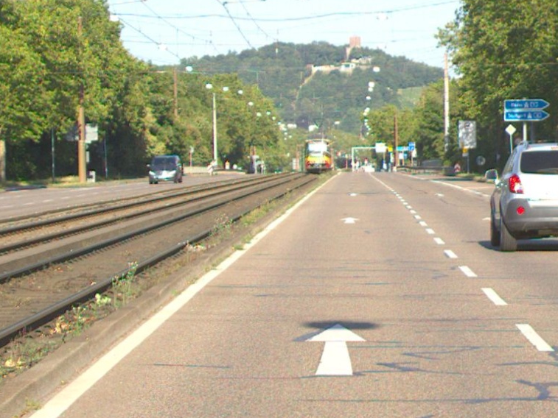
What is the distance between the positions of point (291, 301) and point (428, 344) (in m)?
5.71

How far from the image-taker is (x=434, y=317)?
22548 millimetres

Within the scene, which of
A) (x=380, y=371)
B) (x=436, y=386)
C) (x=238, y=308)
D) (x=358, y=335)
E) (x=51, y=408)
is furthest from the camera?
(x=238, y=308)

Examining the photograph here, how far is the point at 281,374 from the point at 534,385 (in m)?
1.78

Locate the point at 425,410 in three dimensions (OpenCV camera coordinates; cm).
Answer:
(85, 116, 1457)

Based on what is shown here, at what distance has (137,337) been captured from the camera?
65.2 feet

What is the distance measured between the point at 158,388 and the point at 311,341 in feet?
13.7

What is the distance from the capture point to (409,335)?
66.2 ft

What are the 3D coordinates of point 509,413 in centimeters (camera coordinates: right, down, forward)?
(133, 117, 1450)

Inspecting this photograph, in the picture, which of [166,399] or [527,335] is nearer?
[166,399]

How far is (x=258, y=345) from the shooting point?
19.3 metres

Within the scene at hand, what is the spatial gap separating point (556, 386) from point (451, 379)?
849 mm

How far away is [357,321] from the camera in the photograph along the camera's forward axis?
2185cm

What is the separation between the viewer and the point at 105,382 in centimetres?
1633

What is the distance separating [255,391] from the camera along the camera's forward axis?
1575 cm

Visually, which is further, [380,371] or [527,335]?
[527,335]

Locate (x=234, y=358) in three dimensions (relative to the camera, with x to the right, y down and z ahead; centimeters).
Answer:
(-32, 107, 1834)

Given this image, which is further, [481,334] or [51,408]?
[481,334]

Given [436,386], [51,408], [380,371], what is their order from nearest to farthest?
[51,408]
[436,386]
[380,371]

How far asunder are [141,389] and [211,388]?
0.44 meters

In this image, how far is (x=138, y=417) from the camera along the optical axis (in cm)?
1432

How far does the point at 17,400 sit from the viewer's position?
45.9 ft

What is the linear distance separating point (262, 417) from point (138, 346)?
486cm
